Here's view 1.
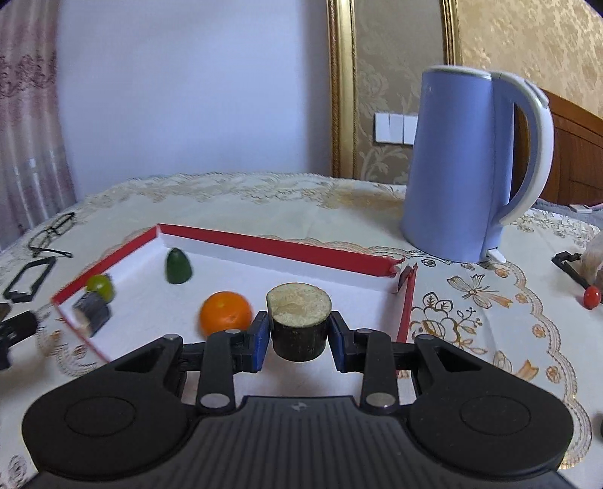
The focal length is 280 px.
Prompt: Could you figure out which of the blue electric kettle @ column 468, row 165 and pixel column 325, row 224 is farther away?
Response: pixel column 325, row 224

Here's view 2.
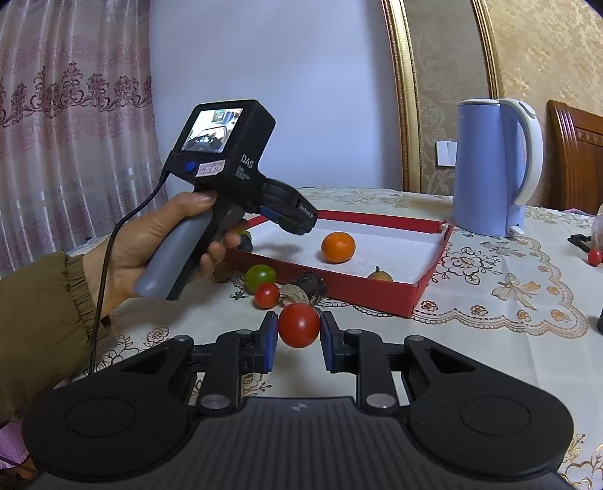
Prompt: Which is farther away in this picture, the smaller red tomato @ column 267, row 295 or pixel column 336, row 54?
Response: pixel column 336, row 54

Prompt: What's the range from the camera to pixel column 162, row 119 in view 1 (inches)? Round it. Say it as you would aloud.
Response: thirty-five inches

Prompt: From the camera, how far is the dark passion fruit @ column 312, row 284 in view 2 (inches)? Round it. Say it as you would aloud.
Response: eleven inches

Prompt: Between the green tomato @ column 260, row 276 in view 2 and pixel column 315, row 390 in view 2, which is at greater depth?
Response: the green tomato @ column 260, row 276 in view 2

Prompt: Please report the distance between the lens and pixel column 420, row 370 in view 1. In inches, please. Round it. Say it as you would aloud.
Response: three inches

